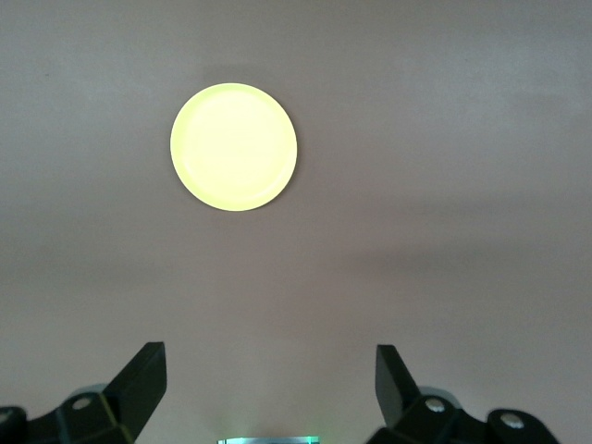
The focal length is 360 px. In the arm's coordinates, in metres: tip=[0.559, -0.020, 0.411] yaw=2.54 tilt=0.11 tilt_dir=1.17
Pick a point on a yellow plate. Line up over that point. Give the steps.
Yellow plate: pixel (233, 136)
Going straight down, the gripper lands at: (282, 202)
Error right in the picture ≈ -0.070 m
Error up in the picture ≈ 0.102 m
Picture right, in the arm's axes = (cos(yaw), sin(yaw)) = (cos(2.54), sin(2.54)) = (-0.824, 0.566)
Picture up, in the arm's axes = (-sin(yaw), cos(yaw)) = (-0.566, -0.824)
Move = error right × picture right + error up × picture up = -0.070 × (-0.824, 0.566) + 0.102 × (-0.566, -0.824) = (0.000, -0.124) m
Target = tip + move = (0.559, -0.020) + (0.000, -0.124) = (0.559, -0.144) m
Distance to move = √(0.000² + (-0.124)²) = 0.124 m
Lined up to begin with (within 0.02 m)? 0.124 ≥ 0.02, so no
